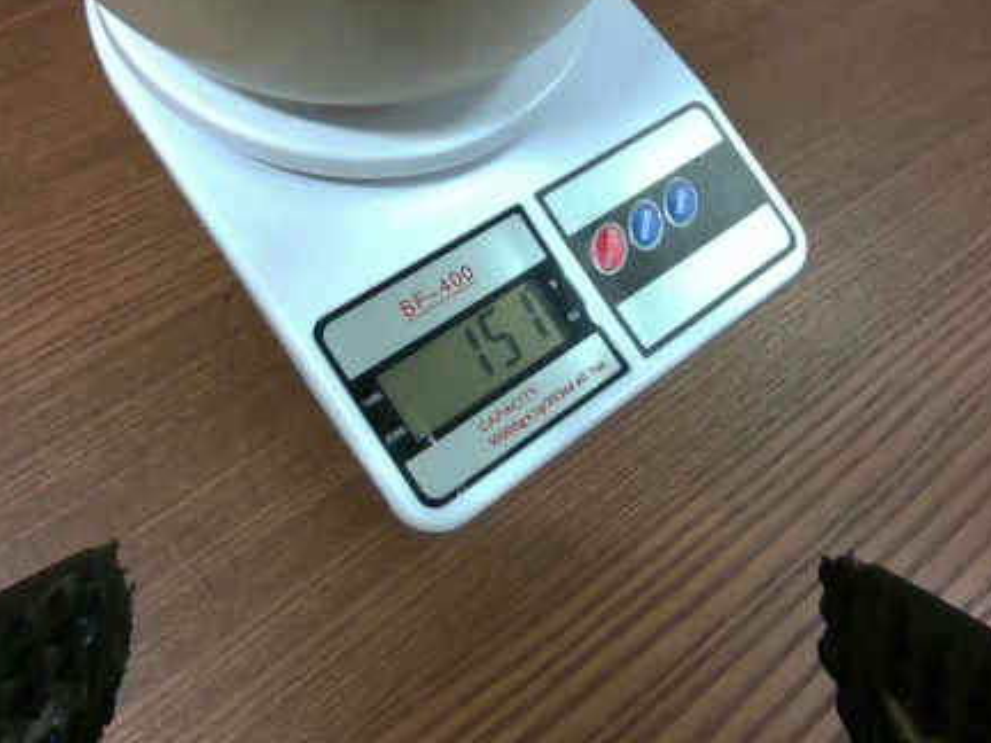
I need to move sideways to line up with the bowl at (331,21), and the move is 3 cm to the left.
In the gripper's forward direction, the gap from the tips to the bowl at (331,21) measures 7 cm.
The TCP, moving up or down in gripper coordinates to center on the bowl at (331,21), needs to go 6 cm up.
